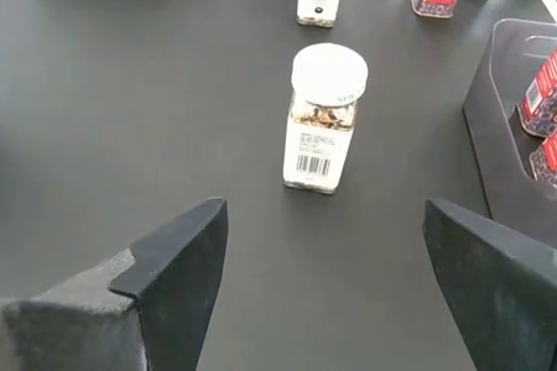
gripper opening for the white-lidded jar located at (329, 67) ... 4cm
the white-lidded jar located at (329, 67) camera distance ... 24cm
